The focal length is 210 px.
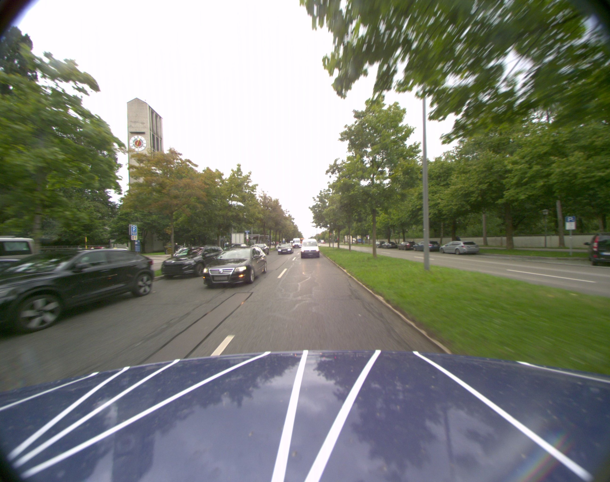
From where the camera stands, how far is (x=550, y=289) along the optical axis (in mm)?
6950

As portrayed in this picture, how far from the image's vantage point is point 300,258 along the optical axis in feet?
68.2

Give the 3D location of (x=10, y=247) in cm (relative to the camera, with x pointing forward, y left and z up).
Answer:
(1142, 1579, -22)

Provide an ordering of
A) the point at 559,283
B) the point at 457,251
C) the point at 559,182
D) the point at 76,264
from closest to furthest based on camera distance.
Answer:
the point at 76,264 → the point at 559,283 → the point at 559,182 → the point at 457,251

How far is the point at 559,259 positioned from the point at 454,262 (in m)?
7.47

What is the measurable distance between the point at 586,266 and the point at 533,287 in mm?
11122

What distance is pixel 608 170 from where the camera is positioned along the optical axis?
12.1 m

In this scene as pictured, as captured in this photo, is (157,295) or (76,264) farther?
(157,295)

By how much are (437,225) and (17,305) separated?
59084 mm

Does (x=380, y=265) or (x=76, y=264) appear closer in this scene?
(x=76, y=264)

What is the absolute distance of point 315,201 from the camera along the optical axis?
31.4 meters

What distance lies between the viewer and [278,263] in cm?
1662

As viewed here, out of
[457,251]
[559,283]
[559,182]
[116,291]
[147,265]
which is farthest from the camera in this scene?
[457,251]

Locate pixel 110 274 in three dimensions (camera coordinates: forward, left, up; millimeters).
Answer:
(5793, 5285, -849)

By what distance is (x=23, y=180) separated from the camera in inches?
257

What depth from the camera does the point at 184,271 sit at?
33.1ft

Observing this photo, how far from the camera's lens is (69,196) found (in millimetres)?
19520

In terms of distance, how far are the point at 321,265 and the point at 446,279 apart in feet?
28.4

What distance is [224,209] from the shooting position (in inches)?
829

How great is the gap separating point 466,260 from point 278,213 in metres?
28.7

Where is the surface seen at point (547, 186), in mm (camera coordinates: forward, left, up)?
(14993, -16923, 3985)

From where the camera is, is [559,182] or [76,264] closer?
[76,264]

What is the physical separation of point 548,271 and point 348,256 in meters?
11.8
